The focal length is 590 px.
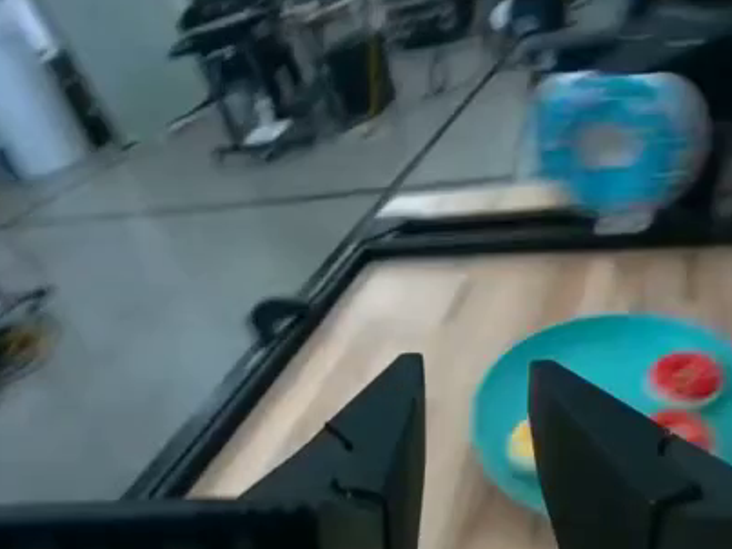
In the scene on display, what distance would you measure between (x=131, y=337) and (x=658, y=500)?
2.846 metres

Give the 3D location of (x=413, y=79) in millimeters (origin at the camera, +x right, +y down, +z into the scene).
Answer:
(400, -1615, 4861)

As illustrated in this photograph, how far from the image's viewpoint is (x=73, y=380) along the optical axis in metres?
2.503

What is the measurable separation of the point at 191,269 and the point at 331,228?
2.471 feet

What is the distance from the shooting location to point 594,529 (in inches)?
2.88

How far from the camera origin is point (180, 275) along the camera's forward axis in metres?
3.143

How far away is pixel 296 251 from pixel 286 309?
7.772 ft

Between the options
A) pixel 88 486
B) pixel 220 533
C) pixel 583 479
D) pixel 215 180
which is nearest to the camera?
pixel 220 533

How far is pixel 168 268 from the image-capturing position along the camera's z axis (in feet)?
10.705

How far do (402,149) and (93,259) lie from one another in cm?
200.3

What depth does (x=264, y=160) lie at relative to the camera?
4494 millimetres

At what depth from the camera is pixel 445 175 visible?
327.2 cm

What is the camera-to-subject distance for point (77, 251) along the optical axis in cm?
390.5

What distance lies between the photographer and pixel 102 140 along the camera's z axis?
5570mm

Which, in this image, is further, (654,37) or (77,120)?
(77,120)

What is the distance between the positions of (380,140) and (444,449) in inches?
151.30

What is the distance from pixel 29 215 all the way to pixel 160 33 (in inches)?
71.08

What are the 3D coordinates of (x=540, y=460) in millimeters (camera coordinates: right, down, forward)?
(29, 31, 94)

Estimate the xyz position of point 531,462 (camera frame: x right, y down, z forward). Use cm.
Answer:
(10.9, 12.4, 37.7)

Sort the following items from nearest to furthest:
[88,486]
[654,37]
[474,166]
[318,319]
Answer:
1. [654,37]
2. [318,319]
3. [88,486]
4. [474,166]

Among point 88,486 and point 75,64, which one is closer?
point 88,486

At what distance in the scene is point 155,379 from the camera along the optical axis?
232.7 cm

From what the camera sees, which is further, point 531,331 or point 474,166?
point 474,166
